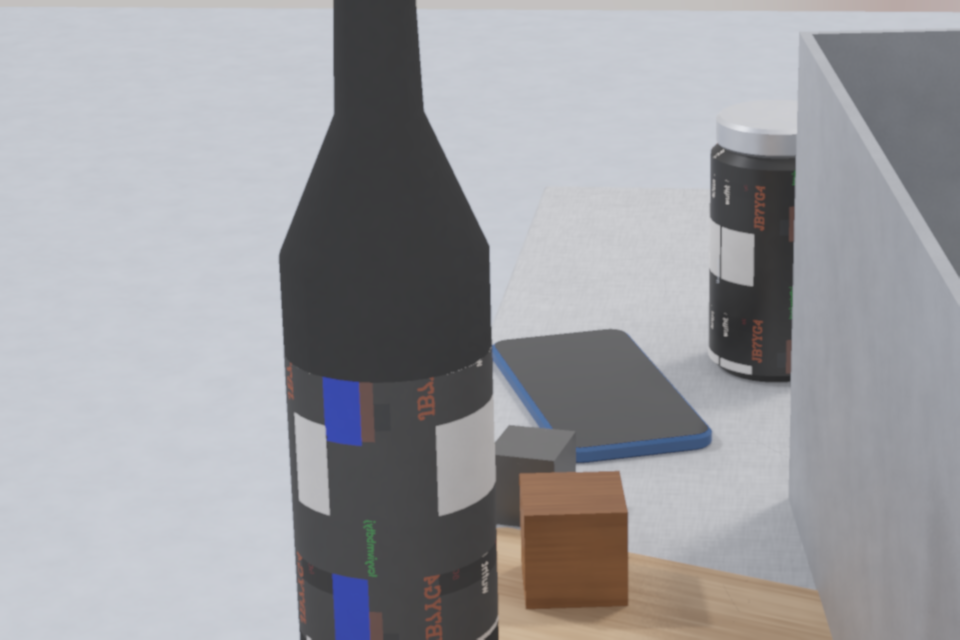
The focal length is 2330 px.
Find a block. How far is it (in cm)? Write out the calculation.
Location: (574, 540)
Edges: (572, 472), (576, 607)
Size in the image = √((576 − 572)² + (607 − 472)²) = 135 px
True size ≈ 5.9 cm
Distance from the camera = focal length × true size ÷ size in the image = 2330 × 5.9 ÷ 135 = 101.8 cm
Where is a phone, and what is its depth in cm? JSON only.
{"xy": [601, 394], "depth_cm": 118.6}
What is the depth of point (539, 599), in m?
0.975
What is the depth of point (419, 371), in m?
0.814
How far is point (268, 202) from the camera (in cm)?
408.9
